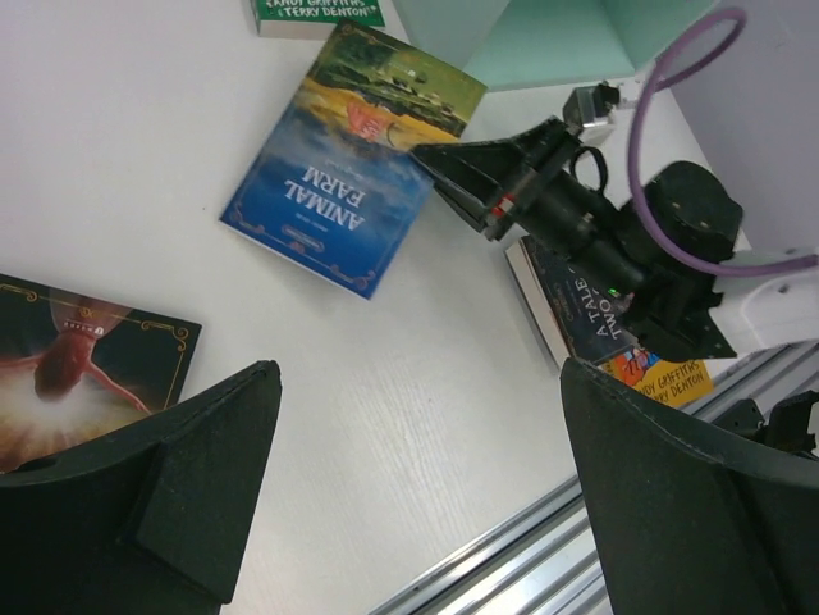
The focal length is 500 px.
How far in front of the end effector tip, along its axis, is the Animal Farm paperback, in millimeters?
approx. 251mm
What advance is still needed to bring the fingertips level with the dark book, in millimeters?
approx. 239mm
Tell me the sideways distance I'd have to cover to line up with the Animal Farm paperback. Use millimeters.
left by 69mm
